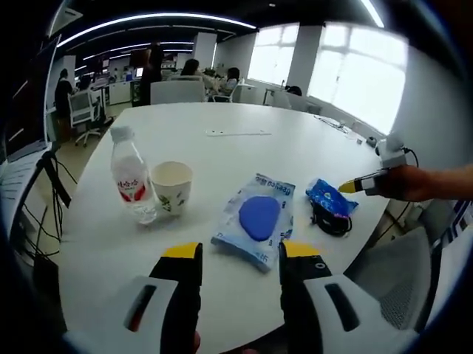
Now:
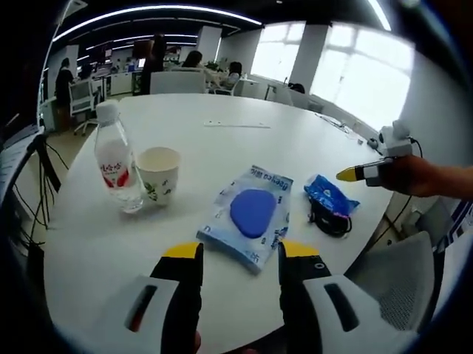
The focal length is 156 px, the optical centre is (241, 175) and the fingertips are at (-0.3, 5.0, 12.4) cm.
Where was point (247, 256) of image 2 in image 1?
[258, 257]
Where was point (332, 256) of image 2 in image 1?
[334, 255]
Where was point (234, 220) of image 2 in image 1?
[243, 225]
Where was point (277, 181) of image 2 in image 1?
[280, 187]
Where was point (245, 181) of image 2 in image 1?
[251, 188]
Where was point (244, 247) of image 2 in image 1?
[254, 249]
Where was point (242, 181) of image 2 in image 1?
[248, 189]
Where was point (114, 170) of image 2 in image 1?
[131, 186]
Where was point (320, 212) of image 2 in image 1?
[321, 214]
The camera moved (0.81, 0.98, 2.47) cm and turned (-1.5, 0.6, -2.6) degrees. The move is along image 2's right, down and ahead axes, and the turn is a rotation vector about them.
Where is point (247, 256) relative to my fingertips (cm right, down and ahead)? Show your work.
Match in image 1: (258, 257)
Lens distortion: small
With the camera's turn undone = (258, 257) rotated by (1.5, -0.6, 2.6) degrees = (253, 252)
Parallax in x = 253 - 247 = 6 px, too small to triangulate
Estimated depth ≈ 19.1 cm
Right of the camera ≈ 0.9 cm
Down from the camera ≈ 10.9 cm
From the fingertips = (right, down, depth) - fingertips = (0.9, 10.9, 19.1) - (-0.3, 5.0, 12.4) = (1.2, 5.9, 6.7) cm
Between the fingers? no
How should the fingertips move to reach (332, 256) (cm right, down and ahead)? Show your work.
Match in image 1: (334, 255)
Lens distortion: too large to triangulate
Estimated depth ≈ 22.5 cm
Right of the camera ≈ 17.1 cm
Down from the camera ≈ 15.1 cm
From the fingertips = (right, down, depth) - fingertips = (17.1, 15.1, 22.5) - (-0.3, 5.0, 12.4) = (17.4, 10.1, 10.1) cm
Between the fingers? no
